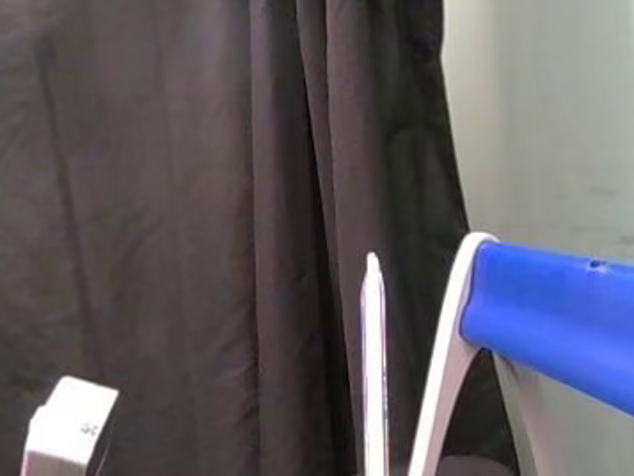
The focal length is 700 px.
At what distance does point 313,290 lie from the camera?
102.9 centimetres

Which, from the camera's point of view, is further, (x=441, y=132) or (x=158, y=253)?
(x=158, y=253)

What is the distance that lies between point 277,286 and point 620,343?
0.71m

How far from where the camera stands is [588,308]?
1.197 ft

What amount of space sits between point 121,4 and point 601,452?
102.7 cm

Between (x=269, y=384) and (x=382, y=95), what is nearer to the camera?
(x=382, y=95)

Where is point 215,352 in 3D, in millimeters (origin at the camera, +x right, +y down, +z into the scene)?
(-165, 188, 1136)

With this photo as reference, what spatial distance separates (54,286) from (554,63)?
88.6 centimetres

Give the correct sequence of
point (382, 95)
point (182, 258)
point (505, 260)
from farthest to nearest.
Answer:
point (182, 258) → point (382, 95) → point (505, 260)

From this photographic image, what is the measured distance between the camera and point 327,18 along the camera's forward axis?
2.926 ft

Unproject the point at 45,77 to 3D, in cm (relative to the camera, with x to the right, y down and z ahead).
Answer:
(-44.9, -26.5, 118.7)

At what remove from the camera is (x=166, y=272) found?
3.895 feet

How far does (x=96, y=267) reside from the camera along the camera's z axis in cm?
120.2

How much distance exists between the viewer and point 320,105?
3.085 ft

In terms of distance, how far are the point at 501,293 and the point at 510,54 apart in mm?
774

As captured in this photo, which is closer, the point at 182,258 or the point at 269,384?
the point at 269,384

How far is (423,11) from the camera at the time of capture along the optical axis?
3.269 ft

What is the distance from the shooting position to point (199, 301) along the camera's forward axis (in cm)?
115.2

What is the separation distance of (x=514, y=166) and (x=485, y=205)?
5.00 inches

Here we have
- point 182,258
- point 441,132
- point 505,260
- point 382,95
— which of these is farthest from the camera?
point 182,258

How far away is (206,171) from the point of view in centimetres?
114.0

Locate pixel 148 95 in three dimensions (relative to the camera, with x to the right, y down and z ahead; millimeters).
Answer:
(-276, -233, 1172)

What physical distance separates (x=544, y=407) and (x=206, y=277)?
0.71 metres
